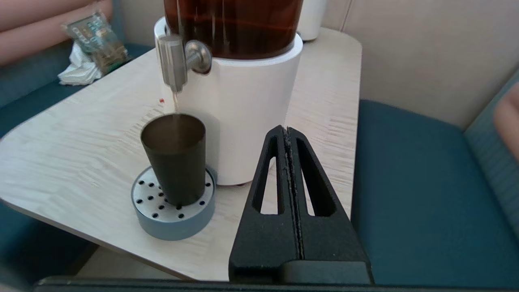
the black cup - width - 65 millimetres
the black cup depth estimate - 337 millimetres
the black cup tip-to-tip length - 125 millimetres
